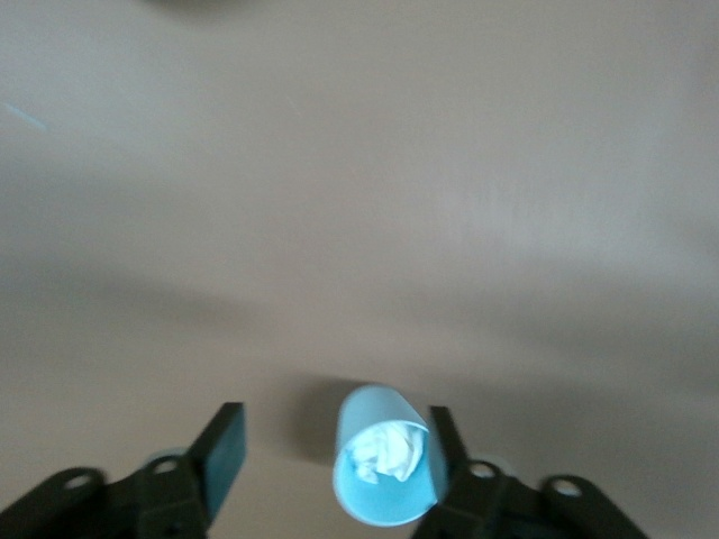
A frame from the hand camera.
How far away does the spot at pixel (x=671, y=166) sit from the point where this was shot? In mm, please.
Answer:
Depth: 355 millimeters.
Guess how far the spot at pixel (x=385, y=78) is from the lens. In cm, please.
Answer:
I'd estimate 31.6 centimeters.
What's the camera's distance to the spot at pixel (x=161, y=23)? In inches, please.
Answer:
11.5 inches or so.
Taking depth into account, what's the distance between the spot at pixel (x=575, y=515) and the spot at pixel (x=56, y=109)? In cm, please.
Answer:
Just about 36.2 centimeters.
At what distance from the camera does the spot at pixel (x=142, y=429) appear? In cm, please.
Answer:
About 33.7 centimeters.
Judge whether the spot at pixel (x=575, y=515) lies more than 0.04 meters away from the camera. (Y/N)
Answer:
Y
